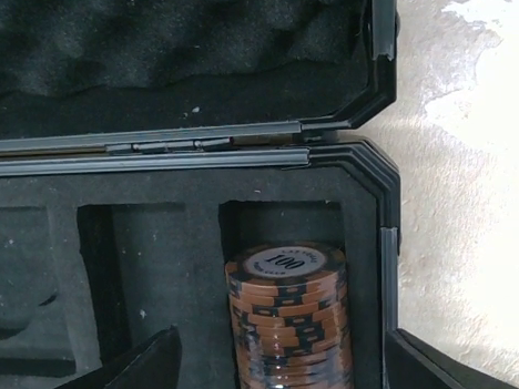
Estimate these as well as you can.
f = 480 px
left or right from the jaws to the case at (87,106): Left
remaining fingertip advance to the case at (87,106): 58 mm
